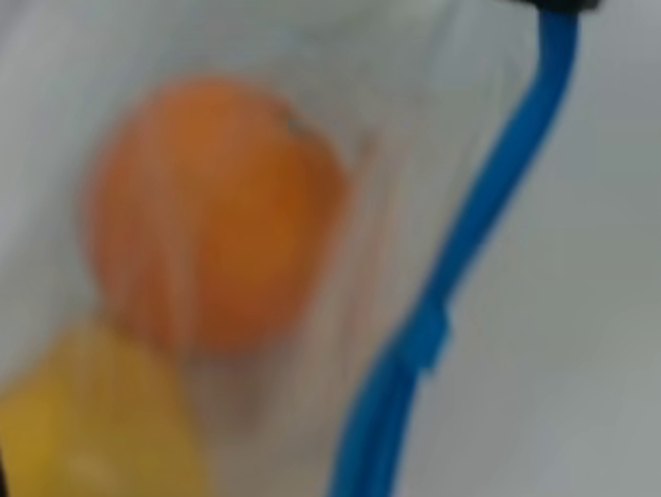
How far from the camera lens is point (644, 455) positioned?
32.6 cm

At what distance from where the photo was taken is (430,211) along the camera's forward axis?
1.232ft

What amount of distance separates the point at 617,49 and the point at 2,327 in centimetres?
23.9

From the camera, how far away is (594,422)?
1.101 ft

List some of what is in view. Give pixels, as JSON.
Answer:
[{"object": "strip", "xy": [462, 231]}]

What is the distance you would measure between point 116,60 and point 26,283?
0.306ft

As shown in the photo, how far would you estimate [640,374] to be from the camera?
33.4 cm

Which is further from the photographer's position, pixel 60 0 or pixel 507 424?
pixel 60 0

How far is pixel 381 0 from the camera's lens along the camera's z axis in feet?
1.351

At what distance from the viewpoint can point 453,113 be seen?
381 millimetres

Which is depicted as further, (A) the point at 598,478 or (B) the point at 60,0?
(B) the point at 60,0

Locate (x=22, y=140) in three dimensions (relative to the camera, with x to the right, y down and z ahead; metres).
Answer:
(-0.120, -0.043, 0.471)

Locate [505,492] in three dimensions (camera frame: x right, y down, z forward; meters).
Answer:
(0.051, 0.070, 0.341)

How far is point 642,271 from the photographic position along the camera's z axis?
0.345 metres

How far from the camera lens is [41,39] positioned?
49.0 cm

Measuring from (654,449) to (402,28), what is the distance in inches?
6.55

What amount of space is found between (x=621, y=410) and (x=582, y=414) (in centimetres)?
1.1
